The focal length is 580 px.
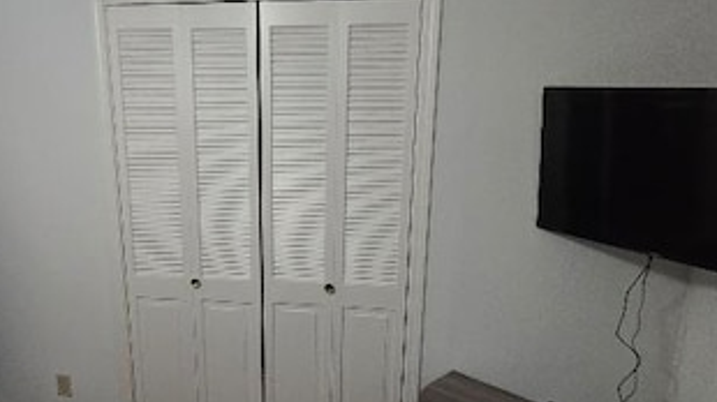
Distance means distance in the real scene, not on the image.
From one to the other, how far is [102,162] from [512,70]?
1.61 meters

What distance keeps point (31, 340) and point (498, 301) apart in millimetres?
2032

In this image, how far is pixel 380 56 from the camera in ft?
7.17

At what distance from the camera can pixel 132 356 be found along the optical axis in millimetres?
2407

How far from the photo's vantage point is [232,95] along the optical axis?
221 cm

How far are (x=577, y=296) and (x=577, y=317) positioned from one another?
0.27 feet

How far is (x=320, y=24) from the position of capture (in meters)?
2.17

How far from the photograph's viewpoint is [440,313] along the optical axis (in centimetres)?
234

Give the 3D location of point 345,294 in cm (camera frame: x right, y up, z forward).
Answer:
(-7, -39, 233)

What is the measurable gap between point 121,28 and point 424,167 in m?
1.28

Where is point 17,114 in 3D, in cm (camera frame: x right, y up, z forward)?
(-142, 36, 225)

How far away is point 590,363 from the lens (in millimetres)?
2303

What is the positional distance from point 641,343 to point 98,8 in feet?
7.90

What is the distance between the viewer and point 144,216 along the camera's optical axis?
2.31 metres

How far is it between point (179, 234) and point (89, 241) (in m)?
0.40

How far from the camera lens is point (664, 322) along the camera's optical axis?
2242 mm

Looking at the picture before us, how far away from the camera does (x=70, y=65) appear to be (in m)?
2.21

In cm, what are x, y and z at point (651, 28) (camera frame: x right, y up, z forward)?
(94, 56, 212)
